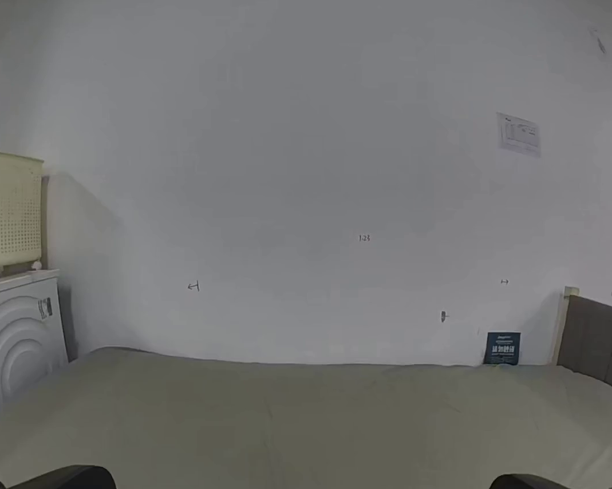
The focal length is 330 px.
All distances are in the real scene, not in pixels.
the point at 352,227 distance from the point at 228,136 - 58.2 centimetres.
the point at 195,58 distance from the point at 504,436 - 166.2 centimetres.
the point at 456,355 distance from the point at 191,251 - 114.4 centimetres.
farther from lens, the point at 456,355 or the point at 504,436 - The point at 456,355.
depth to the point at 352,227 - 119.8 centimetres.
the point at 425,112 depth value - 119.3 centimetres.
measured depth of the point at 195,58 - 119.2 centimetres.
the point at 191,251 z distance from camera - 120.6 centimetres.
